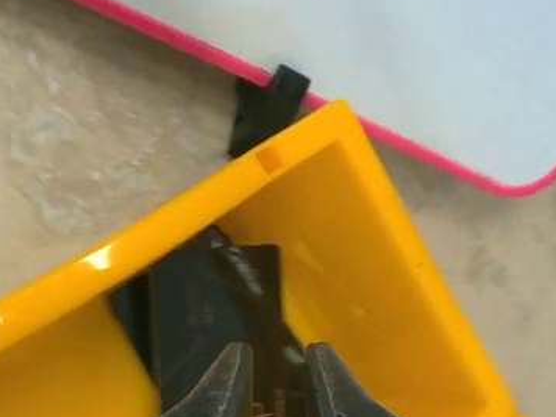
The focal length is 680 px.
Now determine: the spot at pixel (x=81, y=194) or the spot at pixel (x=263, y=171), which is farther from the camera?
the spot at pixel (x=81, y=194)
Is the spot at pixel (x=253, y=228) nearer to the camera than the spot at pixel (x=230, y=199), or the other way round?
the spot at pixel (x=230, y=199)
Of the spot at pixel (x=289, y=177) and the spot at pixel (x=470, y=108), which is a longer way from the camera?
the spot at pixel (x=470, y=108)
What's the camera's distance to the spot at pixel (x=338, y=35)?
~25.1 cm
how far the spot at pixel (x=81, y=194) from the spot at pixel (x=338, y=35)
~10.7 cm
